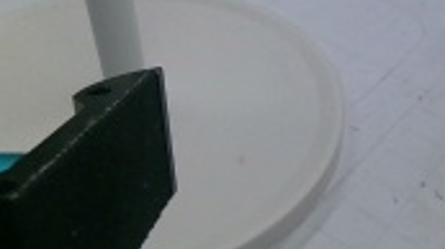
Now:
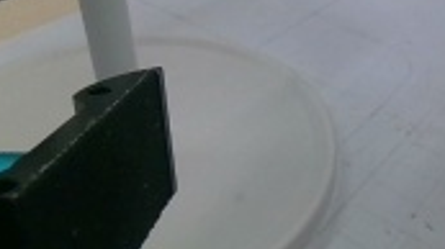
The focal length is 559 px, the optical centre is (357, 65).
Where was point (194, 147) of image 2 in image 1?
[196, 106]
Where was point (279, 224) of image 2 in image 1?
[282, 189]
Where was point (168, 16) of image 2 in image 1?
out of view
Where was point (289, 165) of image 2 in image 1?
[295, 128]
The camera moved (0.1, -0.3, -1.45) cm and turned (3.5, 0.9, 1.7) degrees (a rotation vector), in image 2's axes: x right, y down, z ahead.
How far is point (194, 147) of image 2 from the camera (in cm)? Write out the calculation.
In image 1: (196, 106)
Lens distortion: small
Without the rotation = (196, 106) rotated by (-3.5, -0.9, -1.7) degrees = (187, 146)
Disparity in x = 187 - 194 = -7 px, too small to triangulate
Depth ~ 28.3 cm
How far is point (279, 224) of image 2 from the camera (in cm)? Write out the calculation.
In image 1: (282, 189)
Lens distortion: small
Without the rotation = (282, 189) rotated by (-3.5, -0.9, -1.7) degrees = (276, 228)
Disparity in y = 228 - 224 = 4 px, too small to triangulate
Depth ~ 24.6 cm
